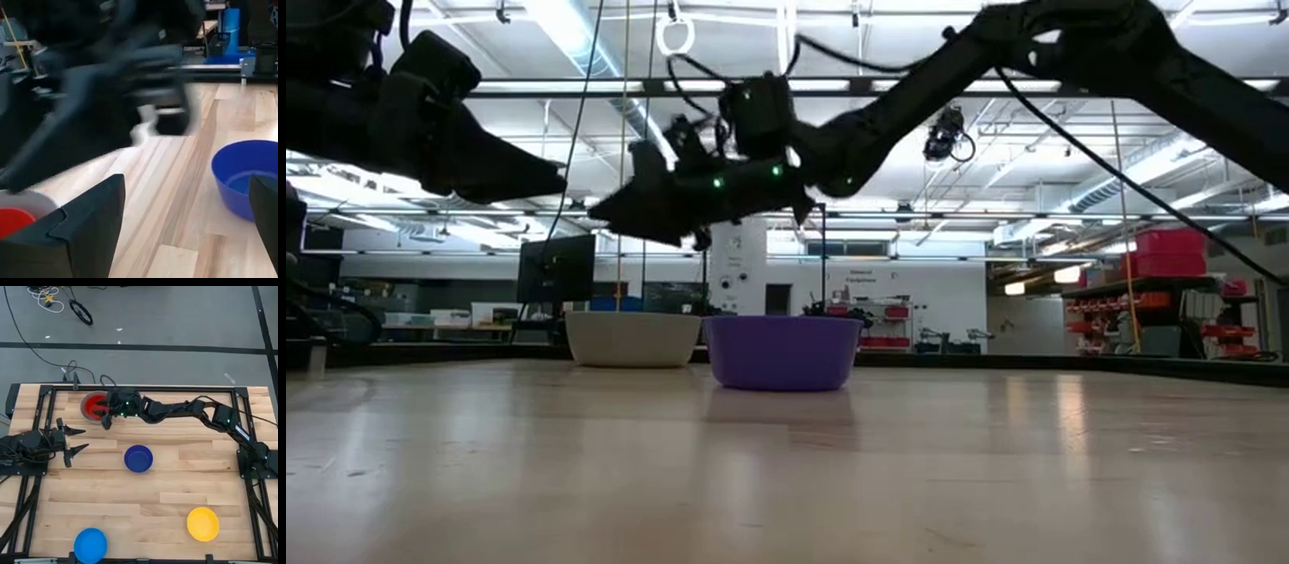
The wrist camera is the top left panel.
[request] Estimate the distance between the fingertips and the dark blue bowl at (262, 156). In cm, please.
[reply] Estimated at 27.8 cm.
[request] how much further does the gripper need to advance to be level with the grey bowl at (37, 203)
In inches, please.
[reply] About 5.5 in along the axis.
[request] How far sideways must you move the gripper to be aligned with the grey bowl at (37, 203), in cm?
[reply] 13.9 cm left to line up with the grey bowl at (37, 203).
